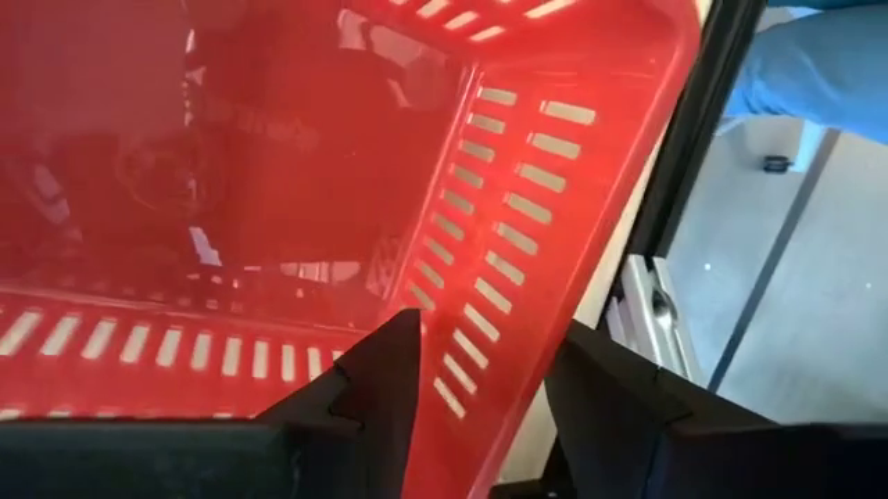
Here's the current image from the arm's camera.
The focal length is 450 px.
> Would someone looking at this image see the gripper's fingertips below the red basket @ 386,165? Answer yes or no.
Yes
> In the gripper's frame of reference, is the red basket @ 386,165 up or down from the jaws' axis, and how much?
0.033 meters up
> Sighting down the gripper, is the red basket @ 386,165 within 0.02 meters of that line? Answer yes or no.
No
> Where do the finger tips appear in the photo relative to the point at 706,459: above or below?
Above
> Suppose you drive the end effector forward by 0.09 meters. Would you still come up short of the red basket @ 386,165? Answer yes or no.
No
